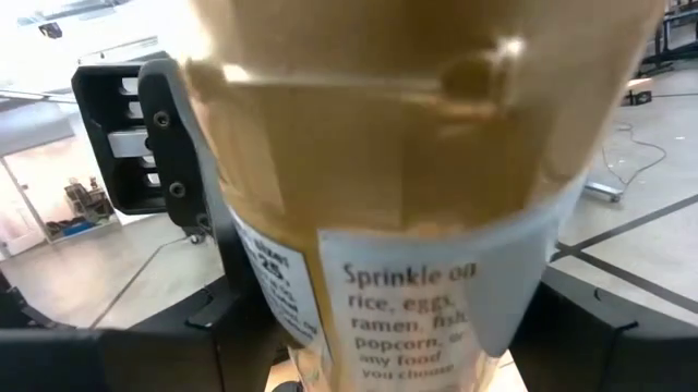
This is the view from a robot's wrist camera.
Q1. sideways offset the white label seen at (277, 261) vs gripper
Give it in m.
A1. Around 0.024 m left.

